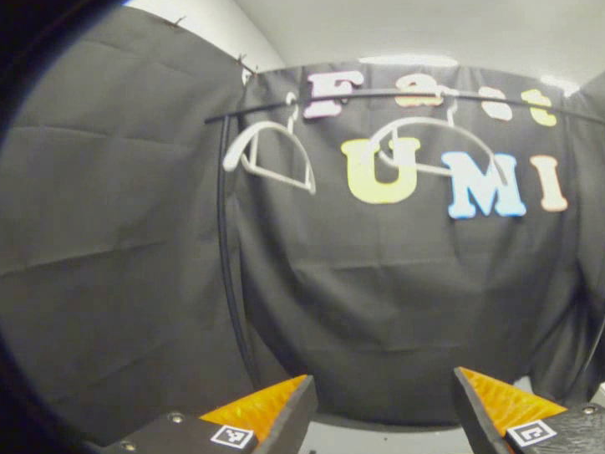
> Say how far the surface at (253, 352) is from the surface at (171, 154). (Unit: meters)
0.938 m
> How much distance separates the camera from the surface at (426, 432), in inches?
26.2 in
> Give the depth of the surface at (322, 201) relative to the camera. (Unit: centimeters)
98.8 cm
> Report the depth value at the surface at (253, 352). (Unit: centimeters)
97.2 cm
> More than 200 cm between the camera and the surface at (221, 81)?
no
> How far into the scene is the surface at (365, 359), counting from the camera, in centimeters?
87.3 cm
